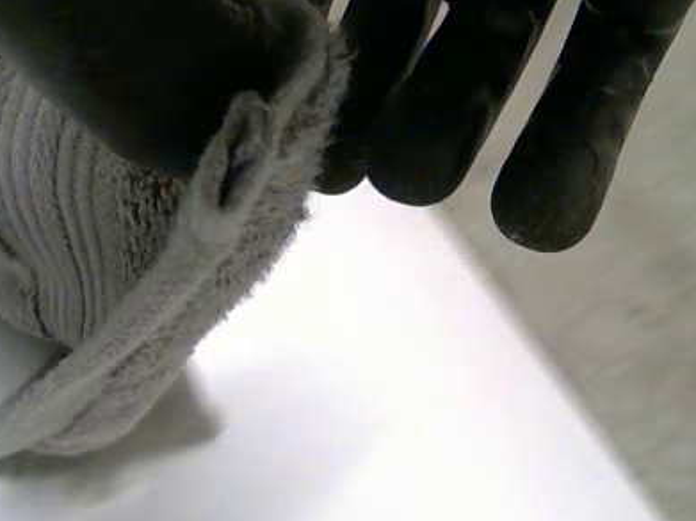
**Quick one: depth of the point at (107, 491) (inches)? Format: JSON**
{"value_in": 13.3}

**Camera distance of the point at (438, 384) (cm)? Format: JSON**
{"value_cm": 57.4}

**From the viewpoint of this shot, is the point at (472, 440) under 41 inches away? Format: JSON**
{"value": true}

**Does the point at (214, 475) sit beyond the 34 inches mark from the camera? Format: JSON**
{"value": false}

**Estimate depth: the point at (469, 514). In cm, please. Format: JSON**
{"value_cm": 50.7}

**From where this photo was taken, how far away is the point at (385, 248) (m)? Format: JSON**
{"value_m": 0.646}

